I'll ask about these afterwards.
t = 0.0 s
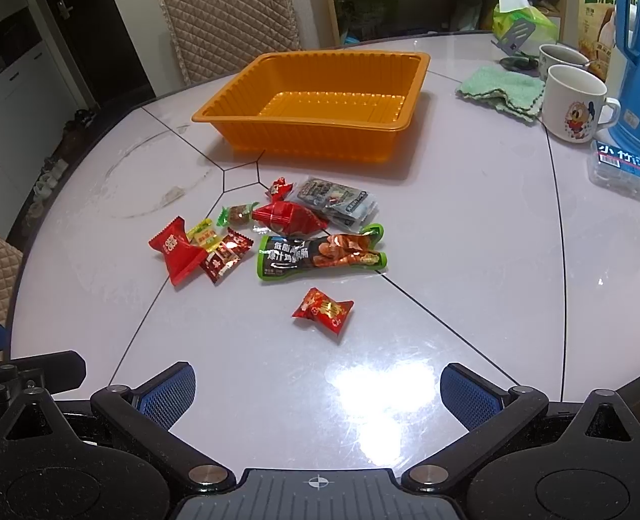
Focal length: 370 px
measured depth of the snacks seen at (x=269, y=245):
34.5 cm
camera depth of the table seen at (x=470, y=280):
31.4 cm
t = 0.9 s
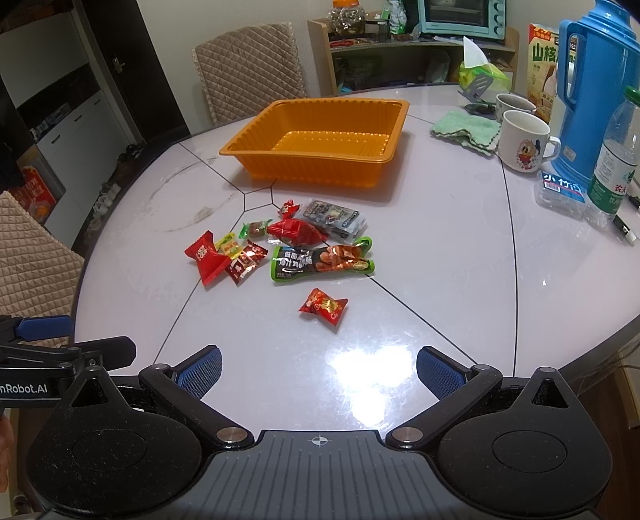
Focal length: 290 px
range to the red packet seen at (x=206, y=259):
35.7 cm
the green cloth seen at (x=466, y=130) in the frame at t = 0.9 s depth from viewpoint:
42.9 cm
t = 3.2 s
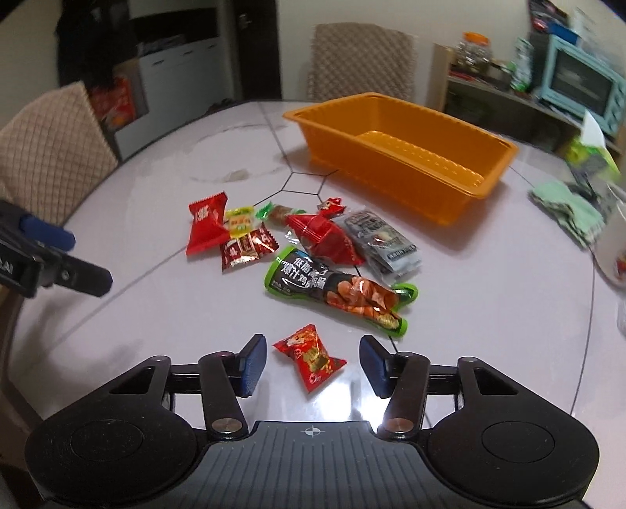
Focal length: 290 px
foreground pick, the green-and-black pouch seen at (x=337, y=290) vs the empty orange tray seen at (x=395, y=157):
the green-and-black pouch
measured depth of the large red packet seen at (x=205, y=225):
26.5 cm
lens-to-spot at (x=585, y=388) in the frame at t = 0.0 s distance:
23.3 cm
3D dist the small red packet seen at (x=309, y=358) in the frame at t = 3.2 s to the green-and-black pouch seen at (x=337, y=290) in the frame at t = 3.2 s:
5.5 cm
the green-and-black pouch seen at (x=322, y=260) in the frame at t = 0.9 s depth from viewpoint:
32.6 cm
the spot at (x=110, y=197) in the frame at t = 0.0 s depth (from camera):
49.5 cm
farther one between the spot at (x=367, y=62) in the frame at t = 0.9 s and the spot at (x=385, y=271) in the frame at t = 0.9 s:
the spot at (x=367, y=62) in the frame at t = 0.9 s
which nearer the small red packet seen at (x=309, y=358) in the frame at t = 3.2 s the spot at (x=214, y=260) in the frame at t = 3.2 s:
the small red packet seen at (x=309, y=358) in the frame at t = 3.2 s
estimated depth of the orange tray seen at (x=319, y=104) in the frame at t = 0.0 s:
54.0 cm
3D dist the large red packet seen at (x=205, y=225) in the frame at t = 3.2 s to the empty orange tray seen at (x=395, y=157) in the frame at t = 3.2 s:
19.6 cm
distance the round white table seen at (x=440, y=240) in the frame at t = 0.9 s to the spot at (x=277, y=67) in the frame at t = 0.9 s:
112.6 cm
